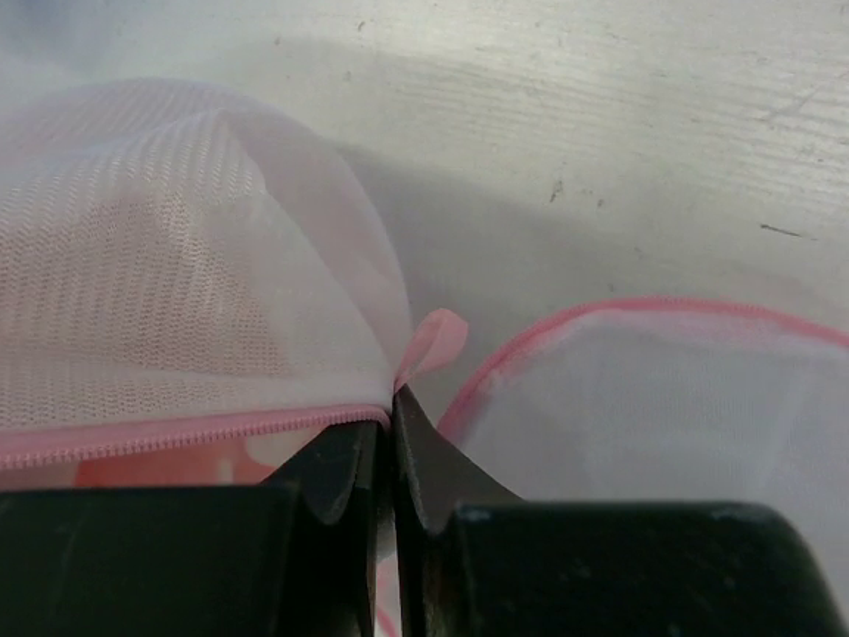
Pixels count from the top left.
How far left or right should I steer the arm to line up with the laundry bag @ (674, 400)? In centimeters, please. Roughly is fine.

9 centimeters right

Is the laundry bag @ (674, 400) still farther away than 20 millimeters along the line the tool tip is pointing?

No

